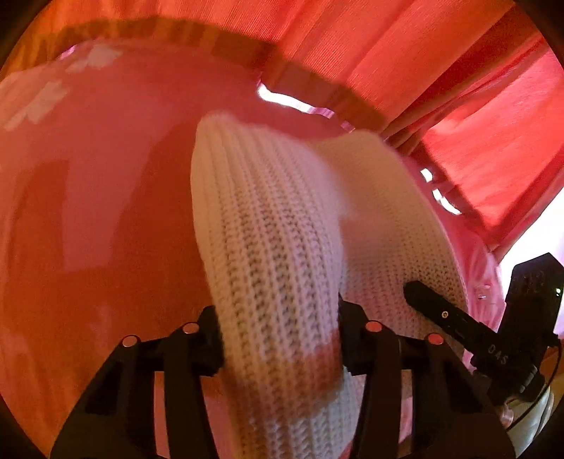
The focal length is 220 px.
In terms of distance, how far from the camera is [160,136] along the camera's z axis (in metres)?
0.186

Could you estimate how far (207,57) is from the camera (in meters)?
0.277

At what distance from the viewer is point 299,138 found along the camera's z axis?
294mm

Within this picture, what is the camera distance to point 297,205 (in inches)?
4.26

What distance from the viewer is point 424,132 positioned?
408 millimetres

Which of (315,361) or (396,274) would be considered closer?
(315,361)

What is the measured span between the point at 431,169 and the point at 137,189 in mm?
669

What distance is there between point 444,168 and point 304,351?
25.19 inches

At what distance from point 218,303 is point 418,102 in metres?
0.468

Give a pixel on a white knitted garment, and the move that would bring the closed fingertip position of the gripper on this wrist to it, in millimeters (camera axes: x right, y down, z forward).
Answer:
(275, 247), offset (-2, -28, -36)

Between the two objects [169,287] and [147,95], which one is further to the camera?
[147,95]

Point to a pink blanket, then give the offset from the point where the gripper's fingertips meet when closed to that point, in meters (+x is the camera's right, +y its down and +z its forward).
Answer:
(105,176), offset (-0.155, -0.082, 0.013)

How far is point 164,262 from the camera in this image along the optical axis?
5.82 inches

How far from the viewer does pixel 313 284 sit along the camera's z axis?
92 millimetres

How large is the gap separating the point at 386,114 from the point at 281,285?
1.322 feet

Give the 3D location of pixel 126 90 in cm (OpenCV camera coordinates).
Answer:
(-19.9, -18.0, 18.6)

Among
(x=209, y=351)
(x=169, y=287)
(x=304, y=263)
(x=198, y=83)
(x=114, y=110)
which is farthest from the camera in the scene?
(x=198, y=83)

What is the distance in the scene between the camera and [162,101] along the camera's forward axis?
0.206 metres

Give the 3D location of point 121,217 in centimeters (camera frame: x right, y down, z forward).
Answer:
(-12.7, -1.0, 14.1)
